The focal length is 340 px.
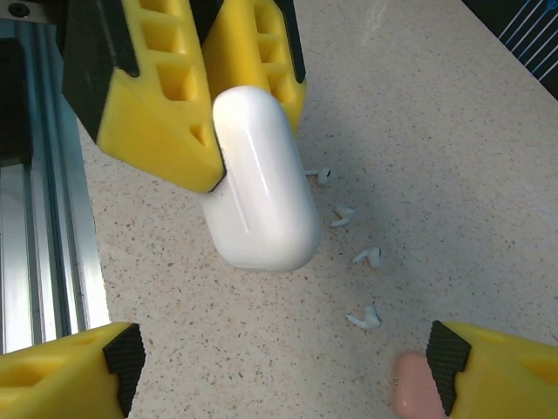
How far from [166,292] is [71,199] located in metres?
0.15

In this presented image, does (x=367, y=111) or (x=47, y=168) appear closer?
(x=47, y=168)

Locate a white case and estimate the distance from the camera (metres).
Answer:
(261, 182), 0.095 metres

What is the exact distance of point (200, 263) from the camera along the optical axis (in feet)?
1.13

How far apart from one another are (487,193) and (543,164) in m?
0.12

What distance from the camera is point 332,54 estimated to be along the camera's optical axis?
1.735ft

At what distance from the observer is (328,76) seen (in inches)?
19.80

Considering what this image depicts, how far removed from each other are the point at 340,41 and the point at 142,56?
0.53m

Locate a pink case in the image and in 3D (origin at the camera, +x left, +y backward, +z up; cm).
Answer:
(409, 388), at (-11.3, -29.6, -15.4)

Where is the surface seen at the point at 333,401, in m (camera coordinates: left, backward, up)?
(-0.047, -0.301, -0.167)

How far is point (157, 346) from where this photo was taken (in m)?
0.30

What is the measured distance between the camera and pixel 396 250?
1.249ft

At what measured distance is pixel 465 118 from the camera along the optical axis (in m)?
0.50

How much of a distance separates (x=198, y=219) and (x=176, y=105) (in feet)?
0.93

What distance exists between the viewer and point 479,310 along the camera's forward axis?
360 mm

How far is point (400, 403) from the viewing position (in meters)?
0.29

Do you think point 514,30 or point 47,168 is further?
point 514,30

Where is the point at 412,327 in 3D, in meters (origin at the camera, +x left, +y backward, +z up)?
(-0.133, -0.342, -0.115)
